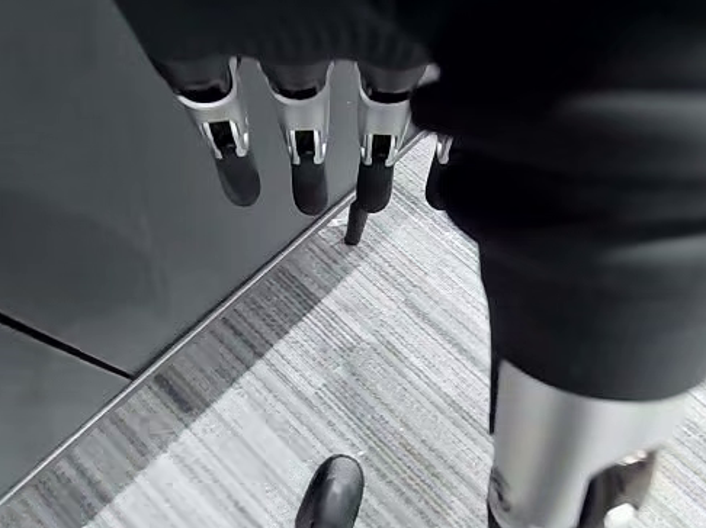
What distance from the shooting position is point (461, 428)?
606 mm

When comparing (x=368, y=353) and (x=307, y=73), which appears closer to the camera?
(x=307, y=73)

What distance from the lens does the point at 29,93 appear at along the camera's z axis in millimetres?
159

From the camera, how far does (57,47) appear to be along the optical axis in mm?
155

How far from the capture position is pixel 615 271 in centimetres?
4.9

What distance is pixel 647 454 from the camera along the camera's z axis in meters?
0.06

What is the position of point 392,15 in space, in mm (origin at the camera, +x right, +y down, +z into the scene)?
(5, -31, 60)

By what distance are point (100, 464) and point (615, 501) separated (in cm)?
65.8

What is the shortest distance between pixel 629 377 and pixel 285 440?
59.5cm

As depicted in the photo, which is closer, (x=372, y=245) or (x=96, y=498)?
(x=96, y=498)

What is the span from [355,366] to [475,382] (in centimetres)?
17.5

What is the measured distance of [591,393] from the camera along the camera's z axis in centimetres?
5.8

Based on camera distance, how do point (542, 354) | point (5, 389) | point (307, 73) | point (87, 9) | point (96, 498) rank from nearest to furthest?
point (542, 354) < point (307, 73) < point (87, 9) < point (5, 389) < point (96, 498)

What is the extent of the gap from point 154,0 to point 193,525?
61.8 centimetres

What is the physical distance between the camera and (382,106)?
13.8 cm

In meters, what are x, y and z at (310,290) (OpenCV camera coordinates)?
(-0.065, 0.041, 0.685)

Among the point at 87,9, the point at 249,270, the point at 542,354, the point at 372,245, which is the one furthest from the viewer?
the point at 372,245

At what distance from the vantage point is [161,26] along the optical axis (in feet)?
0.28

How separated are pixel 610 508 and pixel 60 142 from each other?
0.20 metres

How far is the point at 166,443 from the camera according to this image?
0.58m

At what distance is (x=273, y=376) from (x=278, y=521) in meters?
0.18

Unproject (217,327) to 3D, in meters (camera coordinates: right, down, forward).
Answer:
(-0.195, 0.092, 0.654)

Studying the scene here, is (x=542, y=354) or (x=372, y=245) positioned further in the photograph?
(x=372, y=245)
